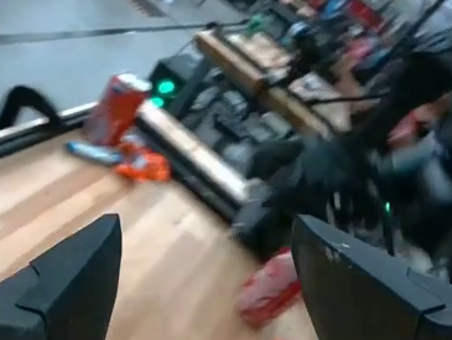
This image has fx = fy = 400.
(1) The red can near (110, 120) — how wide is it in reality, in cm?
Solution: 6.4
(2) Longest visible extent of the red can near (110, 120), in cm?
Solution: 12.8
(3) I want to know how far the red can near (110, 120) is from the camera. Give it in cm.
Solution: 63.8
